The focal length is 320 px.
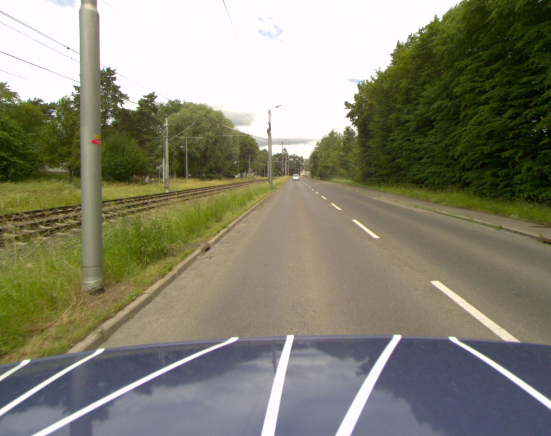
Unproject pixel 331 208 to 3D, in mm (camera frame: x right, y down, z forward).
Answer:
(2697, -466, 14869)

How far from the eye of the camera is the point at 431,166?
21238 mm

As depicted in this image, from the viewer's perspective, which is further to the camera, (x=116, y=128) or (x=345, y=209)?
(x=116, y=128)

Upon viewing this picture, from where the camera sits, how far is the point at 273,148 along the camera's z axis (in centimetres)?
3377

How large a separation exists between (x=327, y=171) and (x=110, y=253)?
67330mm

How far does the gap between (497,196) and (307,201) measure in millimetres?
9845

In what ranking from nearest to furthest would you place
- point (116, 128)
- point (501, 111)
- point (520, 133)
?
1. point (520, 133)
2. point (501, 111)
3. point (116, 128)

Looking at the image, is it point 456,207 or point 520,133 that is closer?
point 520,133

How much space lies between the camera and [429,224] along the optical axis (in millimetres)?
10496

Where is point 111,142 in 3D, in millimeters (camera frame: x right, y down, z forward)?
(-21433, -9982, 41866)

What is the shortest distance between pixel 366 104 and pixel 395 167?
10.2 m

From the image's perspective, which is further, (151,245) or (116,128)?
(116,128)

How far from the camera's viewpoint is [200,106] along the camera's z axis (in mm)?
66190

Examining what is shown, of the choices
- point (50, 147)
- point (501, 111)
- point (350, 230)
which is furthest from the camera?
point (50, 147)

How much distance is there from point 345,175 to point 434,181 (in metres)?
36.1

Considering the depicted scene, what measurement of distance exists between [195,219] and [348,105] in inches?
1206

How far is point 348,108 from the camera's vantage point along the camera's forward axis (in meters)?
34.7

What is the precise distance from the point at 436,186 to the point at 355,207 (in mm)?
9063

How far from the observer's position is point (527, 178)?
11829mm

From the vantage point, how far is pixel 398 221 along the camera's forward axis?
425 inches

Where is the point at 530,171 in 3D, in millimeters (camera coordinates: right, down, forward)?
(10140, -1812, 11902)

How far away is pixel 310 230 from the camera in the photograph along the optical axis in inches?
375

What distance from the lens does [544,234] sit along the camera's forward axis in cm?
835
